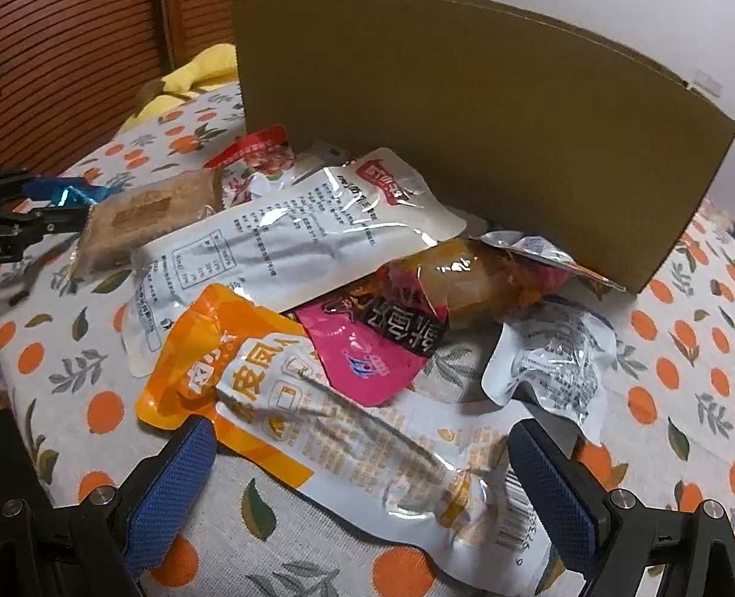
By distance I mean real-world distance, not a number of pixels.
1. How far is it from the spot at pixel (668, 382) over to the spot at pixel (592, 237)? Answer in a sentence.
The distance from the spot at pixel (668, 382) to the spot at pixel (592, 237) is 9.0 cm.
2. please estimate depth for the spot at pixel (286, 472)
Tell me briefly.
The depth of the spot at pixel (286, 472) is 11.4 cm.
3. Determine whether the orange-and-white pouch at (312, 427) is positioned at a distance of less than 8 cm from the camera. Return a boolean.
False
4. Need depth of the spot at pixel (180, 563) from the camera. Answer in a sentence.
The spot at pixel (180, 563) is at a depth of 9.1 cm.
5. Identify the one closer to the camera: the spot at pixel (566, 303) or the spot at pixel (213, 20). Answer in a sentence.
Of the spot at pixel (566, 303) and the spot at pixel (213, 20), the shallower in depth is the spot at pixel (566, 303).
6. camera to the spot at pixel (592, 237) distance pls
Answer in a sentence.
The range from the camera to the spot at pixel (592, 237) is 17.7 cm.
